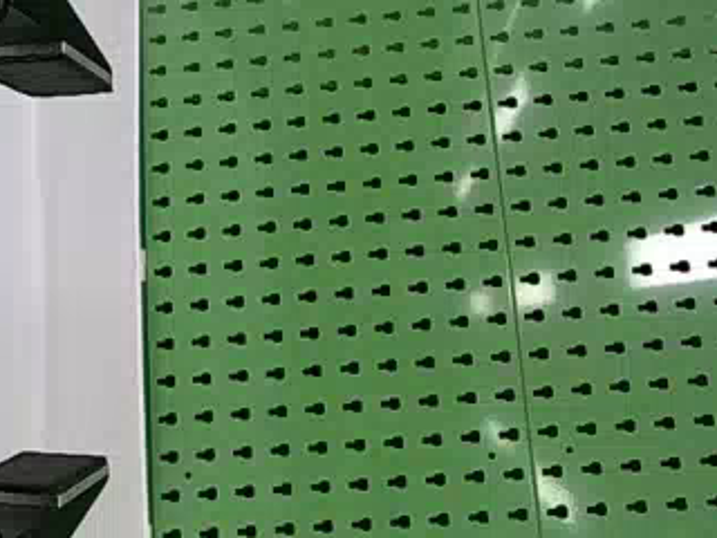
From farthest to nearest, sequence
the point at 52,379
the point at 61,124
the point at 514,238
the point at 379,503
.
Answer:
the point at 514,238 > the point at 379,503 > the point at 61,124 > the point at 52,379

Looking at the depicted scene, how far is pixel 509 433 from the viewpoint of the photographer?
62.9cm

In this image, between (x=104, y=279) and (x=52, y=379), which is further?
(x=104, y=279)

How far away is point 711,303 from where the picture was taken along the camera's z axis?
64.0 centimetres

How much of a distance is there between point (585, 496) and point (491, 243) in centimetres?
34.3

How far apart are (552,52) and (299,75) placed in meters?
0.360

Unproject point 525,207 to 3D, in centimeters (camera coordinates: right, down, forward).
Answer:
(22.8, -8.4, 66.8)

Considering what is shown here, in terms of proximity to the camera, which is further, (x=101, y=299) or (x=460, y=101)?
(x=460, y=101)

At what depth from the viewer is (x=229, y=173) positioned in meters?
0.673

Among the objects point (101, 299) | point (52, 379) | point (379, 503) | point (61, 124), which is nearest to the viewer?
point (52, 379)

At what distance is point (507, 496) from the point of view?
2.015 ft

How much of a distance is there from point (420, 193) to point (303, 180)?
0.162m

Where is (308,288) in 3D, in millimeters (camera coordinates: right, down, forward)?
(-68, 26, 651)

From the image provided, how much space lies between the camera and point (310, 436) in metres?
0.628

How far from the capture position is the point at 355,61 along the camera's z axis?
0.692 meters

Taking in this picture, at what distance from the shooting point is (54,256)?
0.466m

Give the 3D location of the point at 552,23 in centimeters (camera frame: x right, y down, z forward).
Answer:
(27.6, -35.0, 69.5)

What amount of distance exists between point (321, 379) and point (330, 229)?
201mm

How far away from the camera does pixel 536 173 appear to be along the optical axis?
0.666 meters

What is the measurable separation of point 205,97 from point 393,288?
383 millimetres

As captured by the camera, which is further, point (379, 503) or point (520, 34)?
point (520, 34)

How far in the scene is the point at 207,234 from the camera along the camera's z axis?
66.2 centimetres

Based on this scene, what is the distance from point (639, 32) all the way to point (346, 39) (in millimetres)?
414
